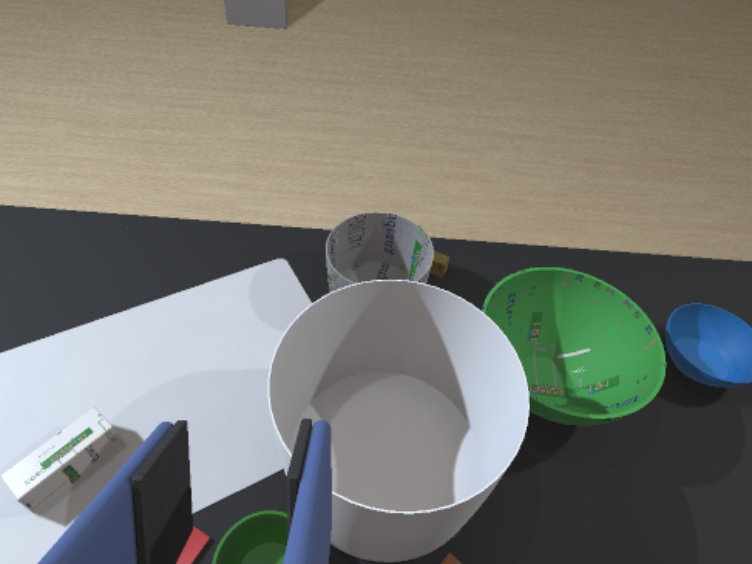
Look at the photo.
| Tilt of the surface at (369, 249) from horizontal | 86 degrees |
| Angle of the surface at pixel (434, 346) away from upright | 3 degrees |
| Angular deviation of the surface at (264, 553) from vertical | 89 degrees |
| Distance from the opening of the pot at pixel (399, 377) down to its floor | 15 cm |
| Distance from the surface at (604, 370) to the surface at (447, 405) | 17 cm |
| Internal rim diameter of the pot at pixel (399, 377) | 20 cm |
